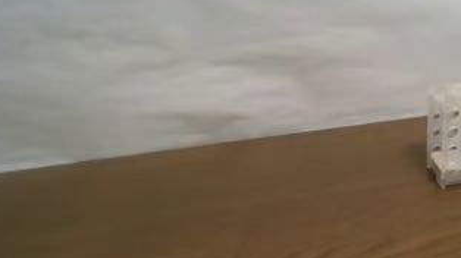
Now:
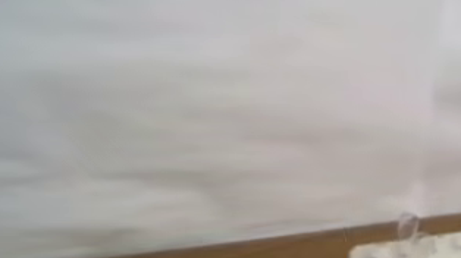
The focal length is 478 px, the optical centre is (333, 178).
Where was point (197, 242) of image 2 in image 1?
[291, 128]
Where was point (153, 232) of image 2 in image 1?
[255, 117]
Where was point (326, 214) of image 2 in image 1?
[403, 100]
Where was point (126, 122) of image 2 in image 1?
[234, 9]
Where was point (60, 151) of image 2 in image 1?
[183, 38]
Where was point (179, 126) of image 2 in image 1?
[276, 11]
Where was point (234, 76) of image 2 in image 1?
out of view
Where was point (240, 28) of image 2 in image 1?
out of view
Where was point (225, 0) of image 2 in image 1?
out of view
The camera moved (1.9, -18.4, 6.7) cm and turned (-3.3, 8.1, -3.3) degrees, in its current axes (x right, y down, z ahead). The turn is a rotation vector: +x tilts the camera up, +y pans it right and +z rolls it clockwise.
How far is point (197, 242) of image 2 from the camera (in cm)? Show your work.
In image 1: (291, 128)
Lens distortion: small
With the camera's turn undone = (291, 128) rotated by (3.3, -8.1, 3.3) degrees = (225, 94)
Shift in y = 94 - 242 = -148 px
Pixels from centre = 94 - 178 = -84 px
Depth = (focal length × move down - pixels from centre × move ahead) / shift = (478 × (-18.4) - (-84) × 6.7) / (-148) = (-8795.2 - (-562.8)) / (-148) = -8232.4 / (-148) = 55.6 cm
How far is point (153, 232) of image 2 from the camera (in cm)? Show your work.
In image 1: (255, 117)
Lens distortion: small
With the camera's turn undone = (255, 117) rotated by (3.3, -8.1, 3.3) degrees = (187, 80)
Shift in y = 80 - 232 = -152 px
Pixels from centre = 80 - 178 = -98 px
Depth = (focal length × move down - pixels from centre × move ahead) / shift = (478 × (-18.4) - (-98) × 6.7) / (-152) = (-8795.2 - (-656.6)) / (-152) = -8138.6 / (-152) = 53.5 cm
